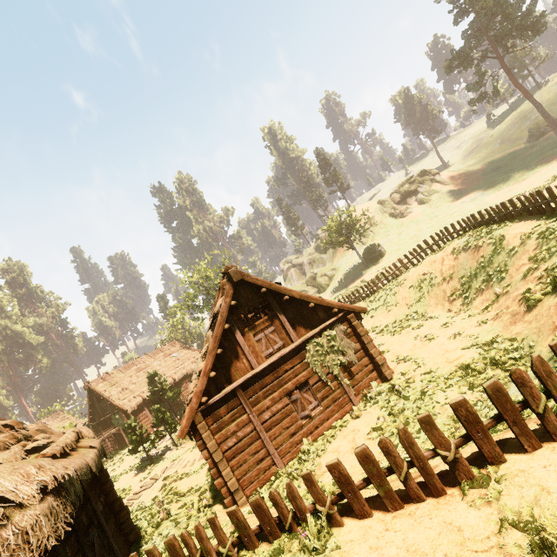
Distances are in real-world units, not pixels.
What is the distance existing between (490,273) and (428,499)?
1356cm

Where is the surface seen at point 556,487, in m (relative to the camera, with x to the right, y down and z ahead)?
(3.84, 2.89, 3.85)

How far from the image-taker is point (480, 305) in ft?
47.4

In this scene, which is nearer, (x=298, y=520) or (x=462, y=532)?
(x=462, y=532)

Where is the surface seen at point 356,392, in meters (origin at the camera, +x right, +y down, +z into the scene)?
(3.43, 5.01, 12.27)

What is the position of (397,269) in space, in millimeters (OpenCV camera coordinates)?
(10331, -795, 24219)

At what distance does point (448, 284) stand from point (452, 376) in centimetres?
929

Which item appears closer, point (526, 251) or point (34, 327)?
point (526, 251)

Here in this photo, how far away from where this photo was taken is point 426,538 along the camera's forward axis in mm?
4223

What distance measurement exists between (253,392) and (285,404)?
1434 mm

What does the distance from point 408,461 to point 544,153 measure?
171 feet

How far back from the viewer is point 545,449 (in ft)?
14.7

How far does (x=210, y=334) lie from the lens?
37.6 ft

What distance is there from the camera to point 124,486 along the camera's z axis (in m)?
18.7

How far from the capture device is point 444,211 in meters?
43.1

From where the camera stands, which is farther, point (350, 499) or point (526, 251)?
point (526, 251)

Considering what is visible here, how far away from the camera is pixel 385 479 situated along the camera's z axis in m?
5.02

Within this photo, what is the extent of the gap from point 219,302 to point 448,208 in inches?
1729

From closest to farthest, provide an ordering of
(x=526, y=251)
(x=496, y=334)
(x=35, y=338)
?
(x=496, y=334) < (x=526, y=251) < (x=35, y=338)

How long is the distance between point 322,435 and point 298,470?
183 centimetres

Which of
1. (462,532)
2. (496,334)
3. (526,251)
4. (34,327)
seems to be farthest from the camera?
(34,327)

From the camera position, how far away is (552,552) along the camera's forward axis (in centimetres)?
323

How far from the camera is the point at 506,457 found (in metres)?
4.70
